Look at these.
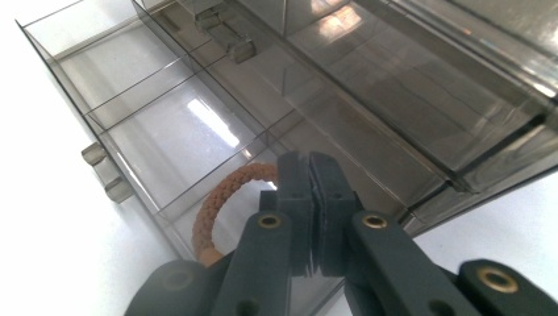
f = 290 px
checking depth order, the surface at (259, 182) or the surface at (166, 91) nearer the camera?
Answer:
Going with the surface at (259, 182).
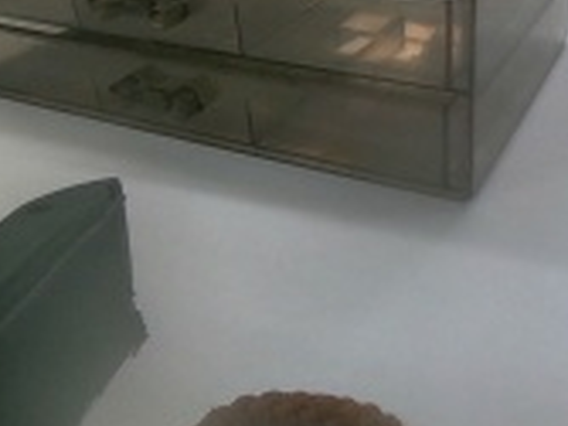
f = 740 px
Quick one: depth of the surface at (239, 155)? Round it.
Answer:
That's 27 centimeters.
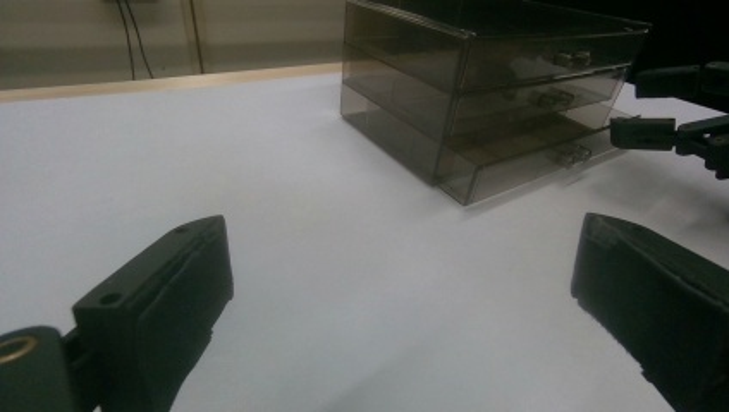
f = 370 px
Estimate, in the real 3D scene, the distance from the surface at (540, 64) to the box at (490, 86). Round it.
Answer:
5 centimeters or so.
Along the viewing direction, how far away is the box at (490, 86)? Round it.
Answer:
Maybe 25 centimeters.
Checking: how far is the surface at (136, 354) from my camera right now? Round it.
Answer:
The camera is 6 centimeters from the surface at (136, 354).
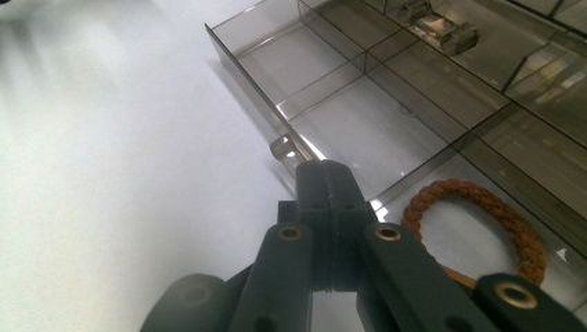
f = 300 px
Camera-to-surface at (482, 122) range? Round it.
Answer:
Around 14 centimeters.
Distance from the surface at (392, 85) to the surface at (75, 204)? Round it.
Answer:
Around 20 centimeters.
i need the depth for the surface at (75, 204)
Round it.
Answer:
17 centimeters or so.
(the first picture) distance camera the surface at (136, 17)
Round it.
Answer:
21 centimeters from the camera.
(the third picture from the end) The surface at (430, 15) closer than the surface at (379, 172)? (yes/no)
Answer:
Yes.
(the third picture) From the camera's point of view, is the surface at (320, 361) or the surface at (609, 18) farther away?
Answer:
The surface at (609, 18) is further away.
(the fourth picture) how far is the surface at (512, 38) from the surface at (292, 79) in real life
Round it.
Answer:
roughly 12 centimeters
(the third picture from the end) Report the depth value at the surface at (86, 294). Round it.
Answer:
8 centimeters or so.
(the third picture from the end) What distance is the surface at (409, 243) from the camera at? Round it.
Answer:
I'd estimate 21 centimeters.
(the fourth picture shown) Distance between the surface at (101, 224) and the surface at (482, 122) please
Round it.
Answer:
~20 centimeters
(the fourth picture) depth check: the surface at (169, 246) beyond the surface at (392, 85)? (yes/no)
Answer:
No.
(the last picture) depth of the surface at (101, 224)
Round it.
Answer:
It's 16 centimeters away.
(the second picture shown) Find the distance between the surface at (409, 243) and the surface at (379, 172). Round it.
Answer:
Estimated: 3 centimeters.
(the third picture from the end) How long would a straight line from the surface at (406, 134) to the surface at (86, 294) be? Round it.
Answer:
Looks like 16 centimeters.
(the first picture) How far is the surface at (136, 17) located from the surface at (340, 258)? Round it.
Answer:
About 23 centimeters apart.
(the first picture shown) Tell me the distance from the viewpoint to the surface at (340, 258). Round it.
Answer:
7 centimeters or so.
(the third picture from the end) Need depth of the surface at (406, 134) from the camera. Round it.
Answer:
The camera is 22 centimeters from the surface at (406, 134).
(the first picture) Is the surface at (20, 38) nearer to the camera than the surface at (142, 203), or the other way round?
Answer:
The surface at (142, 203) is in front.
